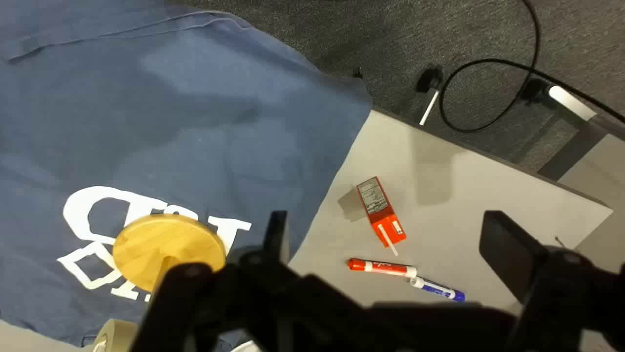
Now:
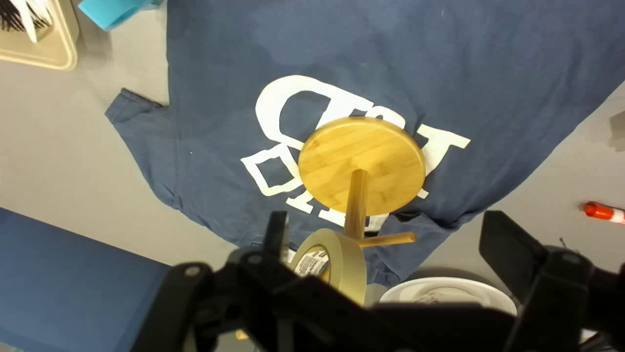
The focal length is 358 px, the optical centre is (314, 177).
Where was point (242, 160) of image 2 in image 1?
[59, 260]
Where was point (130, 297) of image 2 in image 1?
out of view
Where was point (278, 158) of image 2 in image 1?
[94, 254]
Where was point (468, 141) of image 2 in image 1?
[250, 224]
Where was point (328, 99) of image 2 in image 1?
[128, 202]
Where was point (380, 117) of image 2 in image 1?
[176, 213]
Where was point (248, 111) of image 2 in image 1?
[56, 217]
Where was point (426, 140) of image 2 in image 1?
[216, 227]
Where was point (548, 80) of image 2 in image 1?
[288, 179]
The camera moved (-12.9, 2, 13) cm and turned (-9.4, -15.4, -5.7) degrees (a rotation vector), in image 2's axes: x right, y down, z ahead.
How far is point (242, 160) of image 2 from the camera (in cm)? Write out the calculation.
In image 1: (59, 260)
Lens distortion: small
Without the rotation = (59, 260) rotated by (9.4, 15.4, 5.7) degrees = (183, 175)
Shift in x = 183 − 242 = -59 px
Pixels from centre = 183 − 314 = -131 px
Depth = (focal length × move right − pixels from centre × move ahead) / shift = (358 × (-12.9) − (-131) × 13) / (-59) = (-4618.2 − (-1703)) / (-59) = -2915.2 / (-59) = 49.4 cm
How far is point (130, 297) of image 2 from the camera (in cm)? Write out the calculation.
In image 1: out of view, so can't triangulate
Depth ≈ 95.3 cm
